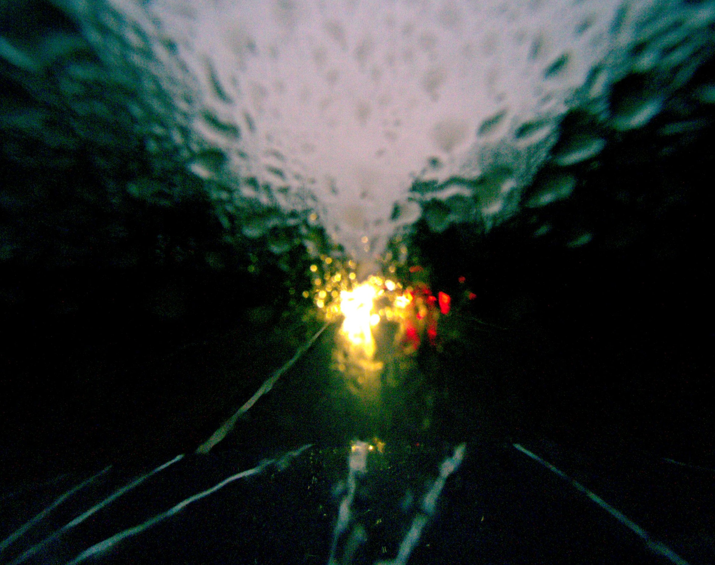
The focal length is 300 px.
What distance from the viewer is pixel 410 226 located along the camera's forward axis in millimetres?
70859

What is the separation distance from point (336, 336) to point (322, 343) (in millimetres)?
1248

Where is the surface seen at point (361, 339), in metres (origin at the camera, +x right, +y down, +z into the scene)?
(0.15, 1.86, 9.91)

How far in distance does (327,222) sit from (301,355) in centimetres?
4424

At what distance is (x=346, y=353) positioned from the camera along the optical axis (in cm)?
775

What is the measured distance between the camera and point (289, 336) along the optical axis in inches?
464

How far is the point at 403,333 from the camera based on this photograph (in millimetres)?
10960

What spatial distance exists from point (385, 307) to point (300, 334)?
46.4ft

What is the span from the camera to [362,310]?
32.8 m

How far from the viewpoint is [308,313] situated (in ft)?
74.1

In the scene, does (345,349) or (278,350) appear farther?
(278,350)

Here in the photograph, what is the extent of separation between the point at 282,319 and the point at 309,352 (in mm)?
11175

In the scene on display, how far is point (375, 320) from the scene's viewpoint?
15.5 meters

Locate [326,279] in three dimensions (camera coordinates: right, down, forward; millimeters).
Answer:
(-7686, -837, 74094)

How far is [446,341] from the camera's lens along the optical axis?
29.9 feet

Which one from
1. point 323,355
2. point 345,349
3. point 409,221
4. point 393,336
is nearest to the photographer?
point 323,355

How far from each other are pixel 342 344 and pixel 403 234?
62266 millimetres

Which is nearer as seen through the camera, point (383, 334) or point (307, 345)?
point (307, 345)

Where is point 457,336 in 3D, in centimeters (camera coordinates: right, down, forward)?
(331, 177, 990)

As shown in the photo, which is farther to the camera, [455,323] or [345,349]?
[455,323]

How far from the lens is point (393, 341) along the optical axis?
940cm

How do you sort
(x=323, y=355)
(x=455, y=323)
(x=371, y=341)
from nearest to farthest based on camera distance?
1. (x=323, y=355)
2. (x=371, y=341)
3. (x=455, y=323)

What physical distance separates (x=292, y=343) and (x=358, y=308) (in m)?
23.0
